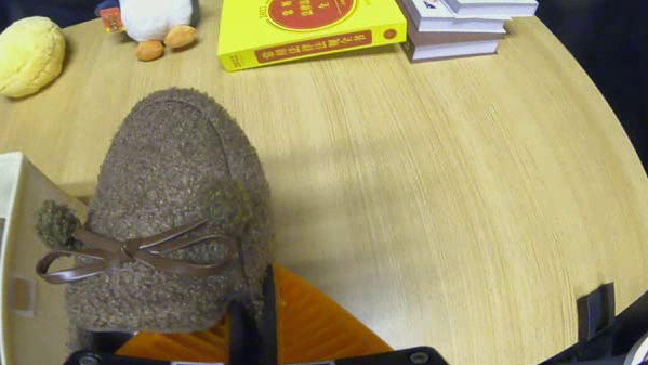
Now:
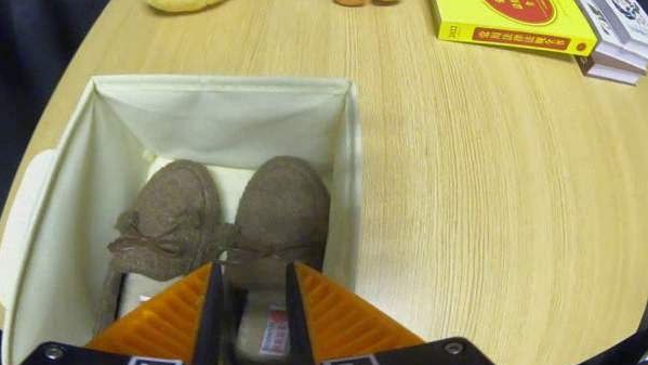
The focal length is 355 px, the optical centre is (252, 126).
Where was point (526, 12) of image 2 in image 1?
[316, 16]
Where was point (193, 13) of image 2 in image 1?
[33, 95]
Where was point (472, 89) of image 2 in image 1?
[255, 115]
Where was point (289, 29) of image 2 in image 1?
[97, 95]
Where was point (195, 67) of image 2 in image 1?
[31, 143]
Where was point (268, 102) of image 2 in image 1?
out of view
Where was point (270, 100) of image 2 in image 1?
out of view
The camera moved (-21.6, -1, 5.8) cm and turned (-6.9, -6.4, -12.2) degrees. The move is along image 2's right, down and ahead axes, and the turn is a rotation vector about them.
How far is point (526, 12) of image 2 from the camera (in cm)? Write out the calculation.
Match in image 1: (316, 16)
Lens distortion: too large to triangulate
Depth ≈ 37.8 cm
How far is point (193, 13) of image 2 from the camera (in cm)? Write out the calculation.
Match in image 1: (33, 95)
Lens distortion: too large to triangulate
Depth ≈ 53.1 cm
